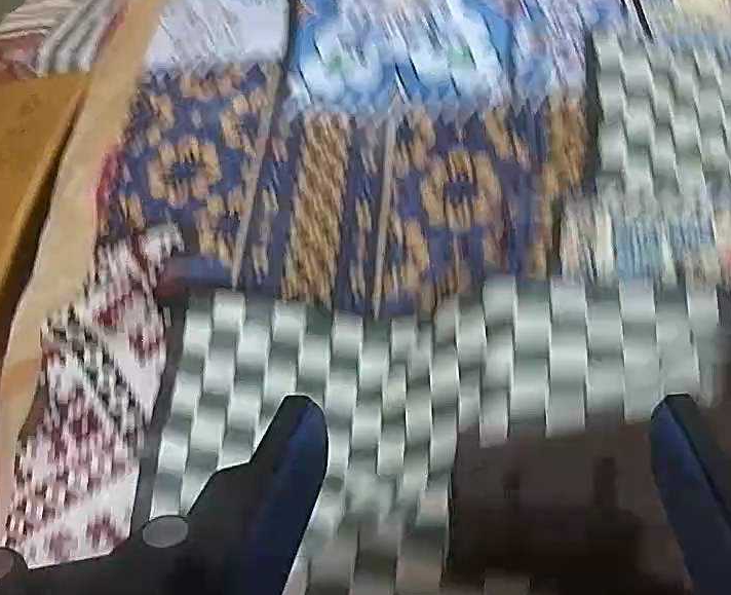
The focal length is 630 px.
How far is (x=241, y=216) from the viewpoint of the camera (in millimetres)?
312

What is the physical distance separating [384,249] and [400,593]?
0.176m

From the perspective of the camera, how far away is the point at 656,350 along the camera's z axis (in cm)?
23.0

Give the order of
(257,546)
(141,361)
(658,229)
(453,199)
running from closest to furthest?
(257,546) → (658,229) → (141,361) → (453,199)

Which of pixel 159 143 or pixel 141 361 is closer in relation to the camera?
pixel 141 361

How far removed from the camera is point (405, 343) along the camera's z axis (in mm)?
302

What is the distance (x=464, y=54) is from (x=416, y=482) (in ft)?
0.745

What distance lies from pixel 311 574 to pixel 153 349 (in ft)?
0.460

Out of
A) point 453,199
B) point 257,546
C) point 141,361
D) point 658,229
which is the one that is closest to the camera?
point 257,546

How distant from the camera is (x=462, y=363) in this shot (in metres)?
0.264

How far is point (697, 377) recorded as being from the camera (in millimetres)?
217

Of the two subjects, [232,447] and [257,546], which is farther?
[232,447]

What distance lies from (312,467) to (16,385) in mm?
248

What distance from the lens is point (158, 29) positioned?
379mm

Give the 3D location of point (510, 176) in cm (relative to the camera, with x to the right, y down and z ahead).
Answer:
(7.4, -6.2, 31.3)

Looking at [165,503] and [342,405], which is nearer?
[165,503]

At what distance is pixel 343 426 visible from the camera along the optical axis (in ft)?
0.953

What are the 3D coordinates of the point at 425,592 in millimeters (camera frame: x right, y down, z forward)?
(16, 98, 194)

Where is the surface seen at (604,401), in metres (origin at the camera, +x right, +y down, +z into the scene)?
(0.087, 0.040, 0.220)

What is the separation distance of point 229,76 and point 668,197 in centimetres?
25.5

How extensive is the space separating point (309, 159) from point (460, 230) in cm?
9.0

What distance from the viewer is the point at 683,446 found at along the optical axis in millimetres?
92

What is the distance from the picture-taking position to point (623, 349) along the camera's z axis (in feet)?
0.767
